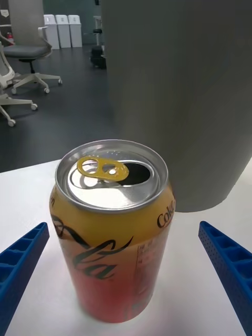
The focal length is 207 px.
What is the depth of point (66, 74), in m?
3.246
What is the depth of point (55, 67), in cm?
355.2
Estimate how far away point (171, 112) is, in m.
0.166
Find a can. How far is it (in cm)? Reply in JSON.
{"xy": [112, 231], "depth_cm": 8.5}
